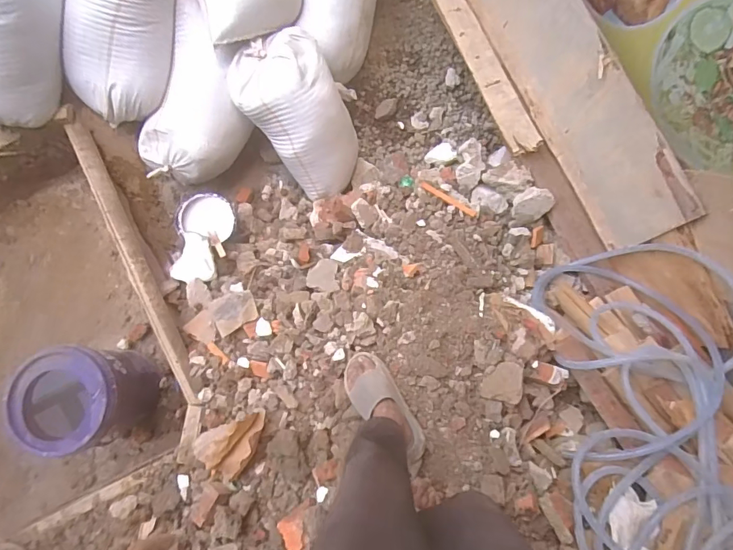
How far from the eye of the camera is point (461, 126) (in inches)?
63.67

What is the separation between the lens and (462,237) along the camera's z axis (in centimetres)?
135.5

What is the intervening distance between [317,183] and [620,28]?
97.4 cm

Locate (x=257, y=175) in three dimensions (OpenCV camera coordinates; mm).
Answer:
(-395, -360, 1637)

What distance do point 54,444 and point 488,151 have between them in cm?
162.8

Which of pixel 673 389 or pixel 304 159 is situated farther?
pixel 304 159

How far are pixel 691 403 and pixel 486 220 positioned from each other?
710 mm

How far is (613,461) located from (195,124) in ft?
4.747

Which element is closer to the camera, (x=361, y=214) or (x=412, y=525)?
(x=412, y=525)

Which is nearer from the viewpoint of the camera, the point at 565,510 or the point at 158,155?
the point at 565,510

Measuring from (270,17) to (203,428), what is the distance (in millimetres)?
1183

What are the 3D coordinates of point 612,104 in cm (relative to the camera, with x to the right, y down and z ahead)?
(65.9, -45.6, 121.1)

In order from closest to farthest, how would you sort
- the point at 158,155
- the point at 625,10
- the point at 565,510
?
the point at 565,510
the point at 625,10
the point at 158,155

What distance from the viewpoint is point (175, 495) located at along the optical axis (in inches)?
47.43

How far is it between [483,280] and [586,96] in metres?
0.594

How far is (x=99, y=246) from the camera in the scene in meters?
1.556

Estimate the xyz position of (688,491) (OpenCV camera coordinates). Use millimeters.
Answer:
(723, 486, 1015)

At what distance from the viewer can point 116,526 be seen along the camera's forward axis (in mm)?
1202

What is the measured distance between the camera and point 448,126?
5.332 feet

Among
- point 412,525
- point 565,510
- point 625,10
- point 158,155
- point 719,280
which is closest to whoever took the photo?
point 412,525

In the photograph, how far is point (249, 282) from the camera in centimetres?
137.8

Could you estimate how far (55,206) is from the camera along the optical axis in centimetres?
159.0

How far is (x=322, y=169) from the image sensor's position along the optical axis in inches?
56.92
